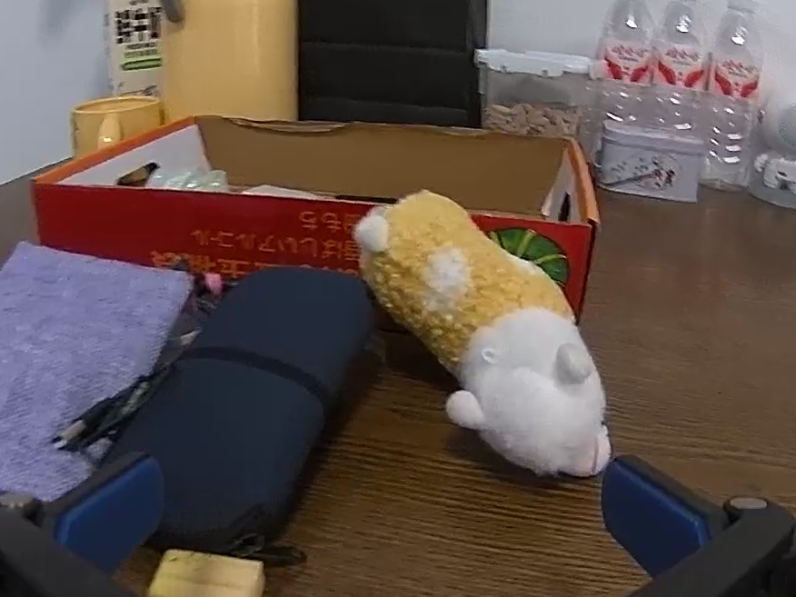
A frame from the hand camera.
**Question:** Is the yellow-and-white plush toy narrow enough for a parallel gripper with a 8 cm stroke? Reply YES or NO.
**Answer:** YES

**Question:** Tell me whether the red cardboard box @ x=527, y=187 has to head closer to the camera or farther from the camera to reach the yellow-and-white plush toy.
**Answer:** closer

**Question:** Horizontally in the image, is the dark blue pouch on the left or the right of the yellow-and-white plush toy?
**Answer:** left

